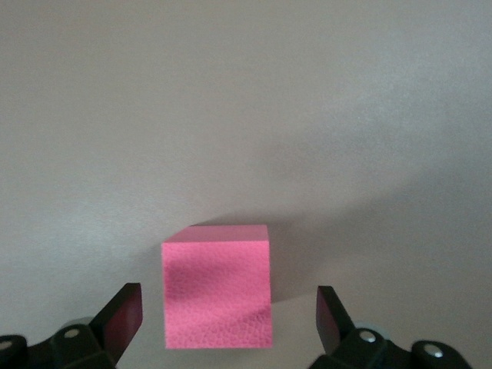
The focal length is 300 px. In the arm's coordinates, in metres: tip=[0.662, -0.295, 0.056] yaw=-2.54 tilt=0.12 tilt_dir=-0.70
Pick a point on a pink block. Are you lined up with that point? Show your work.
Pink block: pixel (217, 285)
Where the gripper would land: (229, 300)
Error right in the image ≈ -0.007 m
Error up in the image ≈ 0.008 m
Image right, in the arm's axes = (cos(yaw), sin(yaw)) = (cos(-2.54), sin(-2.54)) = (-0.824, -0.566)
Image up, in the arm's axes = (-sin(yaw), cos(yaw)) = (0.566, -0.824)
Move = error right × image right + error up × image up = -0.007 × (-0.824, -0.566) + 0.008 × (0.566, -0.824) = (0.010, -0.003) m
Goal = tip + move = (0.662, -0.295) + (0.010, -0.003) = (0.672, -0.298) m
Length of the move = √(0.010² + (-0.003)²) = 0.010 m
Lined up (within 0.02 m)? 0.010 < 0.02, so yes
